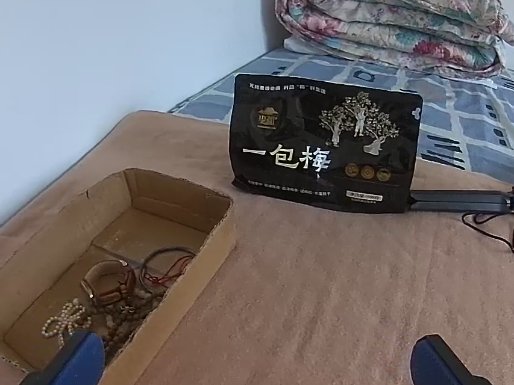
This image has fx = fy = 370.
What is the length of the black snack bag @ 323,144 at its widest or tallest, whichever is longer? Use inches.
9.1 in
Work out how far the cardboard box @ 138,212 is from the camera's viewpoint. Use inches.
18.0 in
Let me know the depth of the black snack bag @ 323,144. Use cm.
44.6 cm
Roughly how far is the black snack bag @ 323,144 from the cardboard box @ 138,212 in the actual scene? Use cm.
24.8 cm
